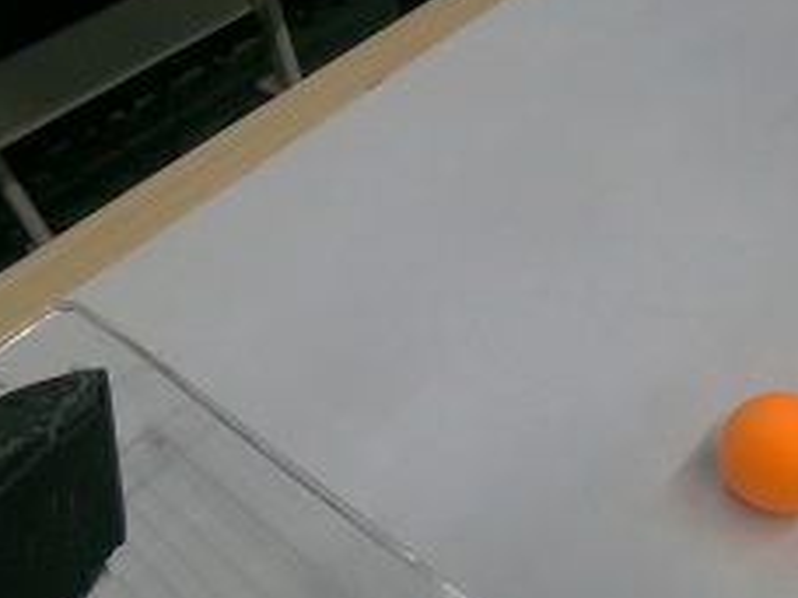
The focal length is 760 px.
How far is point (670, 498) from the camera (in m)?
0.276
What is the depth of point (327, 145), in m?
0.487
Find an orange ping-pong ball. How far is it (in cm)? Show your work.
Location: (782, 442)
Opposite edges: (784, 393), (784, 512)
Size in the image = 512 - 393 = 119 px
Actual size: about 3.9 cm
Depth = focal length * actual size / size in the image = 760 * 3.9 / 119 = 24.9 cm
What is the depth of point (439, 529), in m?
0.283
